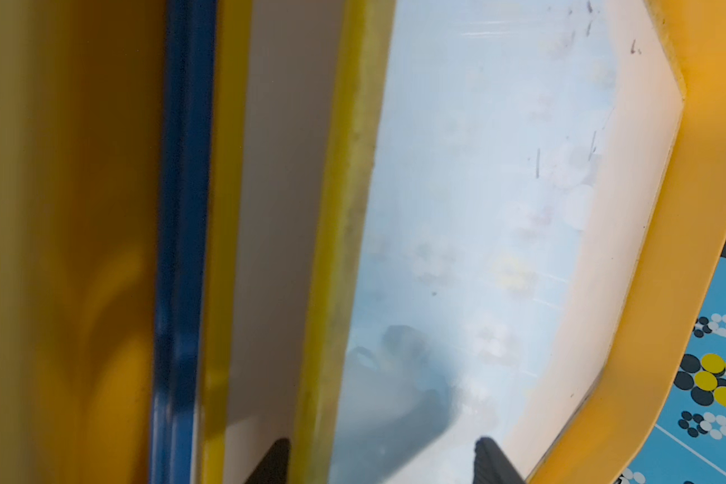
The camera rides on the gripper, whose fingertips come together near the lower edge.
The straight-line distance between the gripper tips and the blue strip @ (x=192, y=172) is 8.0cm.
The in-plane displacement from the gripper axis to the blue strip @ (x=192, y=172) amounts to 4.3cm left and 6.3cm up.
